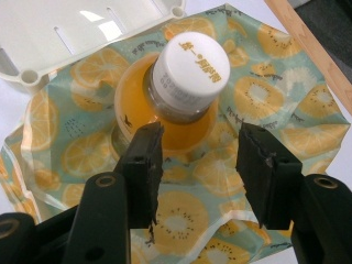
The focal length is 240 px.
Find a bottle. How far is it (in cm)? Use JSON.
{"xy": [186, 82], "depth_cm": 9.3}
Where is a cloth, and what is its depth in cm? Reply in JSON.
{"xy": [274, 103], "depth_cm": 21.9}
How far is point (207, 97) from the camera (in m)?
0.097
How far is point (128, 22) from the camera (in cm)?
27.5
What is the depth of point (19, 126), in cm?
18.1
